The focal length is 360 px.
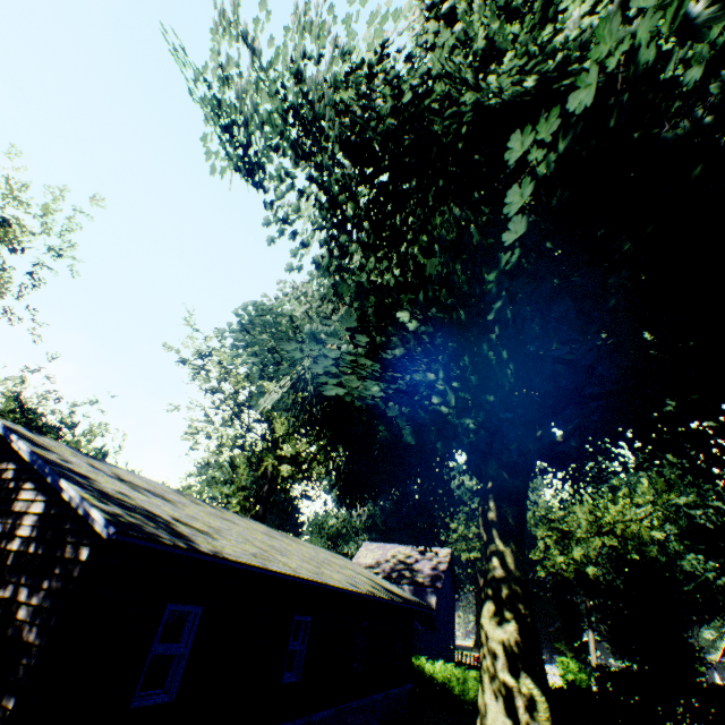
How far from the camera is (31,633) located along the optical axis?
5.74 meters

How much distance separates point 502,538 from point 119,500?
35.1 feet

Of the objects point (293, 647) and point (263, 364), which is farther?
point (263, 364)

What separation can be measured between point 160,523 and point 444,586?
4264cm

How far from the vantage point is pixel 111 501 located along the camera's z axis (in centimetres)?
691

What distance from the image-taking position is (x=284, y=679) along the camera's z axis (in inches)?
411

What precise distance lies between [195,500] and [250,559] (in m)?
6.33

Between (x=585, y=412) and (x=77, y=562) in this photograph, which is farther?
(x=585, y=412)

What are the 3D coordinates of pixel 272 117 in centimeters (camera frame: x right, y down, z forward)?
(-197, -536, 793)

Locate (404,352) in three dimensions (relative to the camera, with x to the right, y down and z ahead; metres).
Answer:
(0.98, -0.22, 8.32)

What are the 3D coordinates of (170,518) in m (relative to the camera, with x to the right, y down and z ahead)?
(-4.31, 3.50, 8.14)

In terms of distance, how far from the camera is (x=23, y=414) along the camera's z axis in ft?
133

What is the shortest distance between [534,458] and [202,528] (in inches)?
449

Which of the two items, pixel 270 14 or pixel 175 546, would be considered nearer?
pixel 175 546

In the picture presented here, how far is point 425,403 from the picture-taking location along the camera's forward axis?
8945 mm

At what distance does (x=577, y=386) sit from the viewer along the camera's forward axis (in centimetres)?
830

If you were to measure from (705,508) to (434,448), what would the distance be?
71.3 meters

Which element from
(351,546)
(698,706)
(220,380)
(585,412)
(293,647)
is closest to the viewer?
(293,647)

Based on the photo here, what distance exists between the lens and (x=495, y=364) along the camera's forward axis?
6.85 meters

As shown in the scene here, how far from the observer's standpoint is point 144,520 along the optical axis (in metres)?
6.77

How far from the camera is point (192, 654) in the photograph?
7.80 m

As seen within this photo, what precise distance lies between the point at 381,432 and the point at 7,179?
79.6ft

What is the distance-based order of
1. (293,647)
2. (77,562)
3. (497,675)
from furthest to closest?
(293,647)
(497,675)
(77,562)
